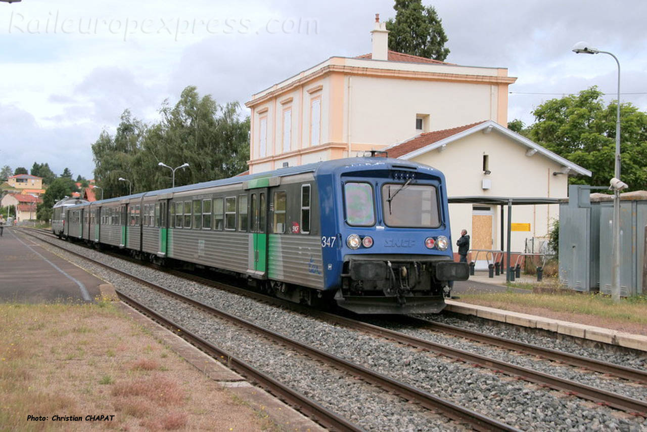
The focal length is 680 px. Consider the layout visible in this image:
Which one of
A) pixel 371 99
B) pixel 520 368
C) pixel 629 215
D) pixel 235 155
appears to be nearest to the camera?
pixel 520 368

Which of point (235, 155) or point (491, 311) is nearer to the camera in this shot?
point (491, 311)

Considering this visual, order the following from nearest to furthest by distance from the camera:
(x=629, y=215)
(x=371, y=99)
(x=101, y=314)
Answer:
(x=101, y=314) → (x=629, y=215) → (x=371, y=99)

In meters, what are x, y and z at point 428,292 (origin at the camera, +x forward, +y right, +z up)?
(12.45, 1.91, -1.39)

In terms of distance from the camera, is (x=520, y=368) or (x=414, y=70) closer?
(x=520, y=368)

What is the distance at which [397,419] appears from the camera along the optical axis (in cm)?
656

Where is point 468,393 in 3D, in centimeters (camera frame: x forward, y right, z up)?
(754, 160, -196)

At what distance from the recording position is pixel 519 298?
583 inches

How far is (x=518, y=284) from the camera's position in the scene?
18484 millimetres

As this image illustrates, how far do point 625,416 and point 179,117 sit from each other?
53.0 meters

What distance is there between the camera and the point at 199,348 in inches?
399

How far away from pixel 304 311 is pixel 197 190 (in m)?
7.90

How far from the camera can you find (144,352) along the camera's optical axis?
891 centimetres

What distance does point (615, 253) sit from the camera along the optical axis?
46.5 feet

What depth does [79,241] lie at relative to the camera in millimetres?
49719

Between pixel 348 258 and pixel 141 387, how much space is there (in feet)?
17.8

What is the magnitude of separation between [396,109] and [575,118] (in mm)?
21044

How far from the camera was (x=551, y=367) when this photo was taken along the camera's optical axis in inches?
351

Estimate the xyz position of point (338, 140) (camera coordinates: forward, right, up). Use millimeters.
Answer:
(29719, 649, 3290)

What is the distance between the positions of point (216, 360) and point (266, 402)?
7.24 feet

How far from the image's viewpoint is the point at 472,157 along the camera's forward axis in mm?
24969

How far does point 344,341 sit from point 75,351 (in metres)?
3.94

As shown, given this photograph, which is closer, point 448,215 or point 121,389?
point 121,389
